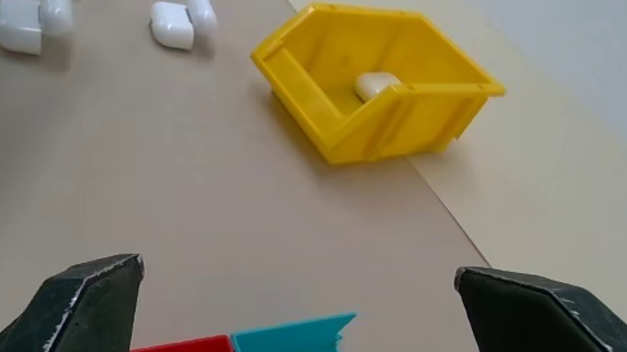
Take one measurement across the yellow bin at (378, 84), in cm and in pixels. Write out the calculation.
Physical size ≈ 16.8 cm
Edges: (306, 8), (441, 151)
Size in pixels = √((441 − 306)² + (151 − 8)²) = 197 px
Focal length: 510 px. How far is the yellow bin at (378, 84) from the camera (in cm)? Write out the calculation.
Depth = focal length × physical size ÷ size in pixels = 510 × 16.8 ÷ 197 = 43.5 cm
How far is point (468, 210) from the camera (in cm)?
40.9
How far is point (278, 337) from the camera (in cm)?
24.2
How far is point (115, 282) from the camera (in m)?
0.08
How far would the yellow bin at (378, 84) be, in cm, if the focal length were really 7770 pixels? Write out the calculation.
Depth = focal length × physical size ÷ size in pixels = 7770 × 16.8 ÷ 197 = 662.6 cm
